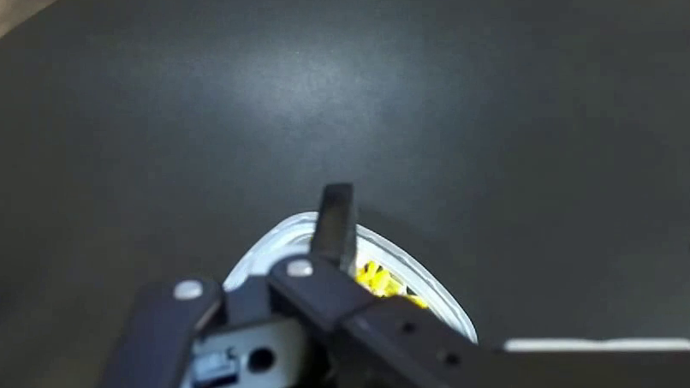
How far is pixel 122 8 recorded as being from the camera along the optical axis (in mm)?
496

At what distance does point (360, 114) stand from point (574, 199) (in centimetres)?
16.6

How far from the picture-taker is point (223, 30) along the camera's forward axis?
47.9cm

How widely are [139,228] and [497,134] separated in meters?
0.289

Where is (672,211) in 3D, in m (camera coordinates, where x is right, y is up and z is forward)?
(0.227, -0.012, 0.417)

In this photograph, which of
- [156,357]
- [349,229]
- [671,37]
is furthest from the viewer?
[671,37]

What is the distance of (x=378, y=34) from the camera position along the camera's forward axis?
451mm

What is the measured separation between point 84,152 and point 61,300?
123 millimetres

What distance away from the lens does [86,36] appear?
506 millimetres

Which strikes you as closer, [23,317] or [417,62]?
[417,62]

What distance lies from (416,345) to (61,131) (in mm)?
498

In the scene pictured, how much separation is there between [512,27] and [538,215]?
0.443 ft

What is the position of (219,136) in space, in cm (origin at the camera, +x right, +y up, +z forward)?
(-9.5, 4.5, 49.2)

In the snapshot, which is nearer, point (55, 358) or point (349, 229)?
point (349, 229)

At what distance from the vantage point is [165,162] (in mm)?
505

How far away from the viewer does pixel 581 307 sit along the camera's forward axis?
443 millimetres

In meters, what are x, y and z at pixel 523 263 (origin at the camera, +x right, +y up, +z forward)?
(0.130, -0.050, 0.449)

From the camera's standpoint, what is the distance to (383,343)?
0.089m

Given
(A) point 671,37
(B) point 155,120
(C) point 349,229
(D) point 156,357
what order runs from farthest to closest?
(B) point 155,120
(A) point 671,37
(C) point 349,229
(D) point 156,357

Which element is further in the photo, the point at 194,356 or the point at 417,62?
the point at 417,62

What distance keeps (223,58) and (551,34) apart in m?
0.244

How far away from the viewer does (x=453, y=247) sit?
45.9 cm

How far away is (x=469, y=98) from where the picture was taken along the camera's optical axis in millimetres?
442
